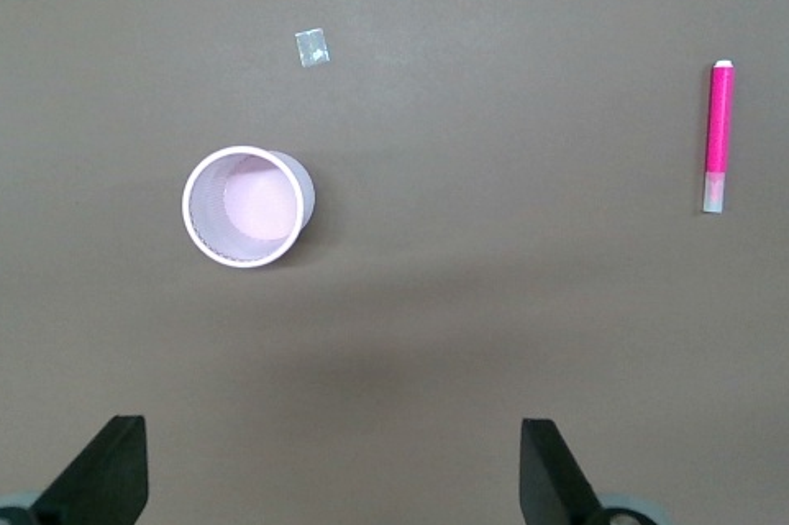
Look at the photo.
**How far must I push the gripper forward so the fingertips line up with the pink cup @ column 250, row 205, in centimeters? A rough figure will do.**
39

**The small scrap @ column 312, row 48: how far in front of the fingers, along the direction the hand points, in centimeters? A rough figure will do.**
39

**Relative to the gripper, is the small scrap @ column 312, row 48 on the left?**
yes

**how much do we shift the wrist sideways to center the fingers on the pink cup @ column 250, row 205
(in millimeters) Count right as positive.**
-99

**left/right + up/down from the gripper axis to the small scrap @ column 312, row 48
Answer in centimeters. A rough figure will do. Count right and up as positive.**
(-4, 15)

